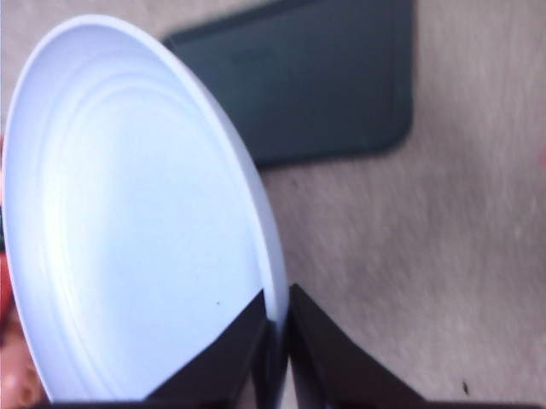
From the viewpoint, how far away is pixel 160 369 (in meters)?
0.177

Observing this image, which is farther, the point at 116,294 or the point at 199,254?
the point at 116,294

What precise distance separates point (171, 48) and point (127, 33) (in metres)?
0.305

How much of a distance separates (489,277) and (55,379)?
0.241m

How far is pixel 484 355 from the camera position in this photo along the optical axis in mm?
204

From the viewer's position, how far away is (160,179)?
0.541 feet

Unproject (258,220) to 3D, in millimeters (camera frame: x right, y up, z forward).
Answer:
(-5, -4, 93)

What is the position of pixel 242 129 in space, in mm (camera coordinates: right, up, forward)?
(-32, 63, 328)

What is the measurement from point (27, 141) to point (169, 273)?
0.110 m

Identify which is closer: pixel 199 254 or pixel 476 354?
pixel 199 254

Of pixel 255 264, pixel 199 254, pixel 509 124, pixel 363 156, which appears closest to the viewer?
pixel 255 264

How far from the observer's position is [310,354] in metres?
0.080

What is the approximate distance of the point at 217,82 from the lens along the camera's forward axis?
0.360 m

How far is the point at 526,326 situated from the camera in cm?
19.9

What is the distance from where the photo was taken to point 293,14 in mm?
339

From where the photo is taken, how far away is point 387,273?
240 millimetres

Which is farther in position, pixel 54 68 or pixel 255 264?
pixel 54 68

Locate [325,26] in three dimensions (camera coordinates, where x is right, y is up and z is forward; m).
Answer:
(0.037, 0.145, 0.318)

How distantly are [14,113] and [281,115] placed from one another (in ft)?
0.596

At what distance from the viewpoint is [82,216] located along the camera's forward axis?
0.694 feet

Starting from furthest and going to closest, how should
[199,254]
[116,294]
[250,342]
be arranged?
1. [116,294]
2. [199,254]
3. [250,342]

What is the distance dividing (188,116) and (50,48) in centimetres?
7.2

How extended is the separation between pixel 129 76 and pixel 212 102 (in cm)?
7.6
